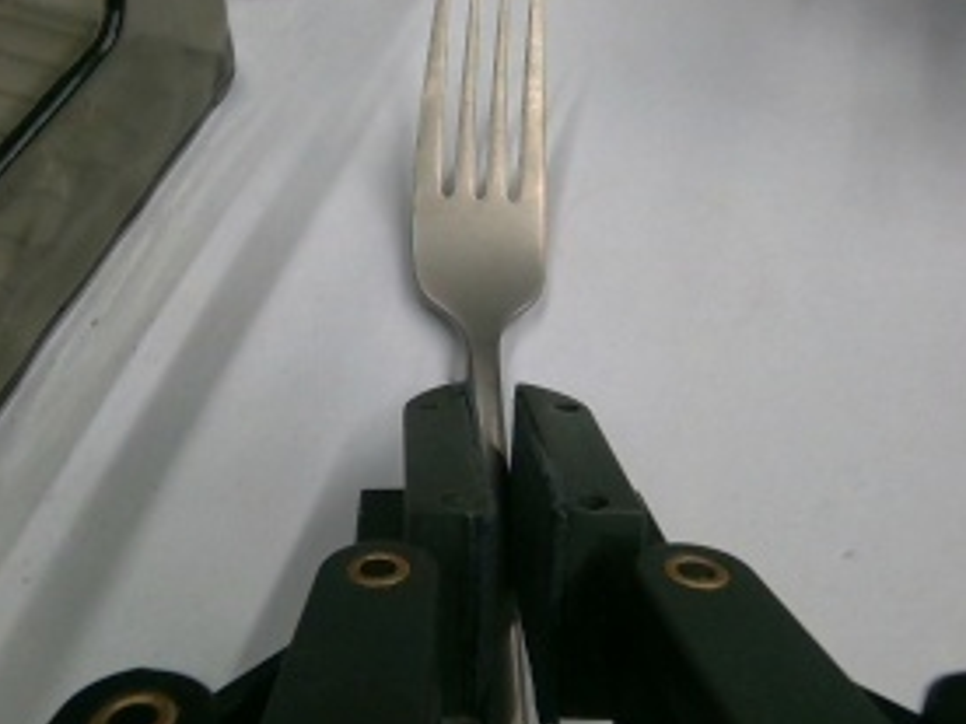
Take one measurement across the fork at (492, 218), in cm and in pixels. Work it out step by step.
Real span ≈ 2.3 cm
Endpoints: (414, 218), (544, 218)
Span in the image = 544 - 414 = 130 px
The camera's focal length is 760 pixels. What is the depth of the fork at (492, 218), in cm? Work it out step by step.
Depth = focal length * real span / span in the image = 760 * 2.3 / 130 = 13.4 cm
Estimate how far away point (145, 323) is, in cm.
12.7
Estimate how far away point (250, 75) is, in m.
0.159
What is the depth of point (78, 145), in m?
0.114
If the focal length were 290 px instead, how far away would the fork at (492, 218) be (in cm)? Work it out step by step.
Depth = focal length * real span / span in the image = 290 * 2.3 / 130 = 5.1 cm
